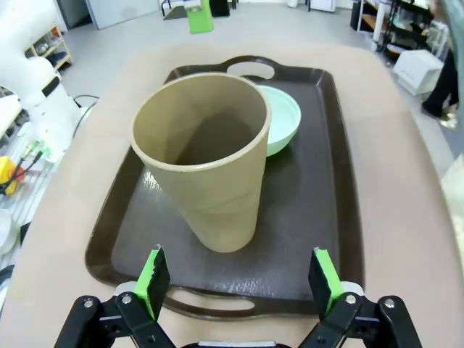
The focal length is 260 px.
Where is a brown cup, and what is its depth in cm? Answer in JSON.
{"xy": [204, 155], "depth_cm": 23.2}
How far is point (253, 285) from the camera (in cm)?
24.4
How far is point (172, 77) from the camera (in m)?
0.44
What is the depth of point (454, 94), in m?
1.44
